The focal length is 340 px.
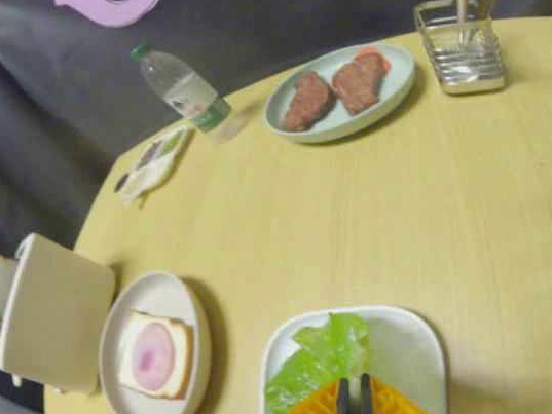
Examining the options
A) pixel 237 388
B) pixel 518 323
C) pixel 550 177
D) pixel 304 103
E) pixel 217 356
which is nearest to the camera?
pixel 518 323

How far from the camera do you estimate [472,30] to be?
0.25 m

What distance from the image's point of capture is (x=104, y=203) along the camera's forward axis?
744 mm

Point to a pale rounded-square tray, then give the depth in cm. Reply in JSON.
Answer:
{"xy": [414, 349], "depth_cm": 18.7}

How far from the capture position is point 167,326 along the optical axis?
32.3 cm

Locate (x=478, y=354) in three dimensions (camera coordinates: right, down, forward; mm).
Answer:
(123, 105, 163)

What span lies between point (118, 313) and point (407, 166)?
1.325ft

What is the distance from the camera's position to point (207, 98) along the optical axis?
480 mm

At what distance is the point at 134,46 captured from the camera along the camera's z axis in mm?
668

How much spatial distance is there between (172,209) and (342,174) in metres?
0.28

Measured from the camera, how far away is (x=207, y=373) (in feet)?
0.88

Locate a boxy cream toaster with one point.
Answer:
(54, 314)

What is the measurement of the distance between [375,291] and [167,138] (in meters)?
0.58

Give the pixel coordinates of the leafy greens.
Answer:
[320,355]

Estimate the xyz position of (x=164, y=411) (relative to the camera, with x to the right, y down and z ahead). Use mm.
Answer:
(-132, 228, 275)

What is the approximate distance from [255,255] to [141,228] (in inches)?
11.16

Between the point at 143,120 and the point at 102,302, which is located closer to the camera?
the point at 102,302

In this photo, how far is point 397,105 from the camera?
34.9 centimetres

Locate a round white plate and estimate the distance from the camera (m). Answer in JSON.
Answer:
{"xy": [158, 294], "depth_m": 0.380}

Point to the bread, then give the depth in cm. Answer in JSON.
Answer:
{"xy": [158, 355], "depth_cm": 30.5}

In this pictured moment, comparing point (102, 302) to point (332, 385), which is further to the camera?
point (102, 302)

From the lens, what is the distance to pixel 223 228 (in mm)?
397
